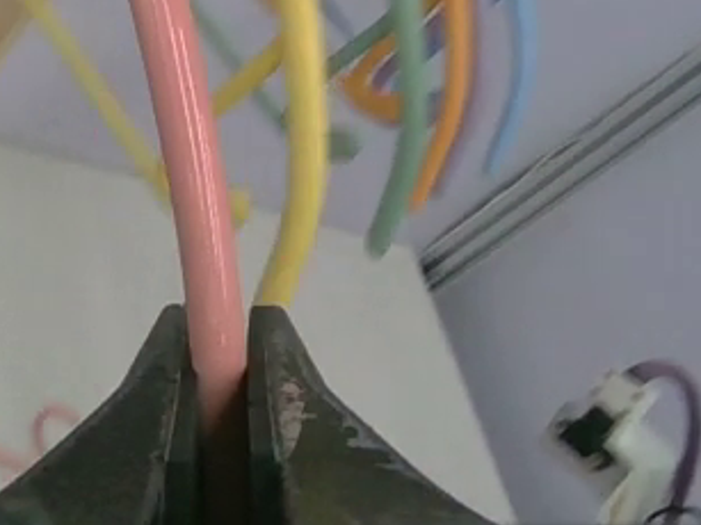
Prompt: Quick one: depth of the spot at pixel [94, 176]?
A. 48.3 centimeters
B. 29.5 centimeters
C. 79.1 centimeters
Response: C. 79.1 centimeters

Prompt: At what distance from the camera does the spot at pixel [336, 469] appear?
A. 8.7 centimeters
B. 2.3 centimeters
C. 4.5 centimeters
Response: A. 8.7 centimeters

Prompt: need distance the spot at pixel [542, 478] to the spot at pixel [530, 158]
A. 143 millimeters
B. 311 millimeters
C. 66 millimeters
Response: B. 311 millimeters

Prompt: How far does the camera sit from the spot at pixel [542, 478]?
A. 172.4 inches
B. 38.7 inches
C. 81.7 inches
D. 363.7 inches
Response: B. 38.7 inches

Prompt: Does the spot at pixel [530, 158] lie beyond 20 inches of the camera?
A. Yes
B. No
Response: A. Yes

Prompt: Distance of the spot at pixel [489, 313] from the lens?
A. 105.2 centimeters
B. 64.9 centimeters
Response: A. 105.2 centimeters

